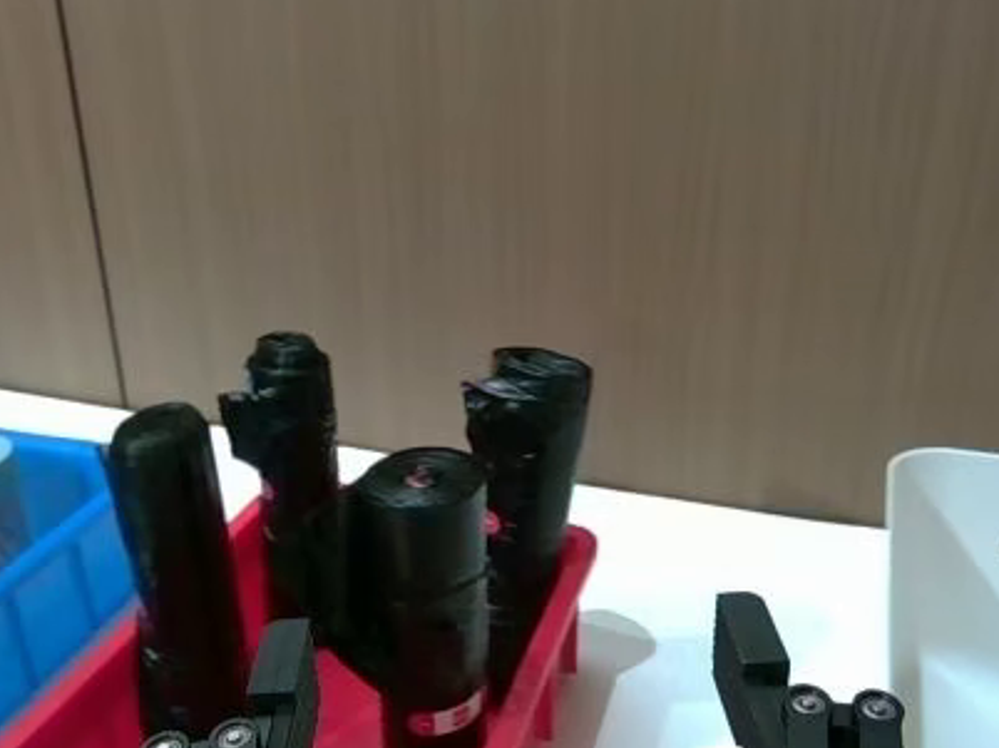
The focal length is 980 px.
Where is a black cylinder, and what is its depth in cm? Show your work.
Position in the image: (162, 463)
Edge pixels: (134, 576), (231, 564)
Span in pixels = √((231 − 134)² + (576 − 564)²) = 98 px
Physical span ≈ 3.6 cm
Depth = focal length × physical span / span in pixels = 980 × 3.6 / 98 = 36.0 cm
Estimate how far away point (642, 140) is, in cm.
56.4
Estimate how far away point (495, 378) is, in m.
0.426
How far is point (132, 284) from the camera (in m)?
0.722
